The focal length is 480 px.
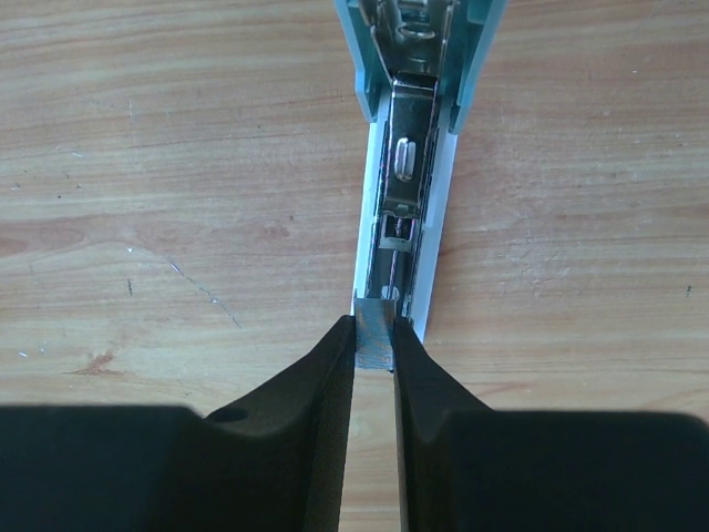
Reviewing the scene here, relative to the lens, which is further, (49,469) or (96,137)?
(96,137)

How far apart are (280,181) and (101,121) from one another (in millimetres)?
71

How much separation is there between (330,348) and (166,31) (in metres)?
0.129

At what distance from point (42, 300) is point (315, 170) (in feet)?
0.454

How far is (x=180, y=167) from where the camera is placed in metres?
0.186

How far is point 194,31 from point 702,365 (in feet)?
0.750

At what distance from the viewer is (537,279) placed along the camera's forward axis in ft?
0.583

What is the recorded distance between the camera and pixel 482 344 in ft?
0.628

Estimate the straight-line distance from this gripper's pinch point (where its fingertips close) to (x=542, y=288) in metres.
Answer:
0.073

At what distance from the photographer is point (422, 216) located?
0.144 metres

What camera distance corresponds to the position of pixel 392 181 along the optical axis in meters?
0.136

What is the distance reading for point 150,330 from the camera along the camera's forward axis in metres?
0.215

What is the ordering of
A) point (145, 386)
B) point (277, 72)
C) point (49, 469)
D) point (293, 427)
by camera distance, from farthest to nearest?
point (145, 386), point (277, 72), point (293, 427), point (49, 469)

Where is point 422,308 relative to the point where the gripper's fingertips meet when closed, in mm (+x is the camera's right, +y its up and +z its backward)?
(20, 2, -32)

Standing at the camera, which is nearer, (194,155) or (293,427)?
(293,427)

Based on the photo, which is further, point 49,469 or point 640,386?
point 640,386

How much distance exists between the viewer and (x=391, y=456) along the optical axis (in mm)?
219

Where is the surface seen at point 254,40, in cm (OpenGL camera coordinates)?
(-3.4, 7.7, -16.5)

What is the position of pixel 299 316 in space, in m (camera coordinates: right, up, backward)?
(-0.022, -0.021, -0.201)

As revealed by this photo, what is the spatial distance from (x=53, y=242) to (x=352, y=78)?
142 mm

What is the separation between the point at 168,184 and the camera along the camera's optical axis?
18.9cm

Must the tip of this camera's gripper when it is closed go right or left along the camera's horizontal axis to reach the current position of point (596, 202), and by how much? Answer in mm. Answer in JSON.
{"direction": "right", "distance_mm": 81}

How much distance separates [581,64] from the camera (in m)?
0.150

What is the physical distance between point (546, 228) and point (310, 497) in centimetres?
13.7

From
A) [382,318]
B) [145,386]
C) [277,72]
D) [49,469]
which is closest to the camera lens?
[49,469]

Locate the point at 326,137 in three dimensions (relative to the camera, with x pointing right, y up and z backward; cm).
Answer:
(-1.0, 4.6, -17.3)

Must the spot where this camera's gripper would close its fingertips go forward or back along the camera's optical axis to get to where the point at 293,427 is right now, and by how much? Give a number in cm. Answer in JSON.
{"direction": "back", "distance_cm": 8.5}
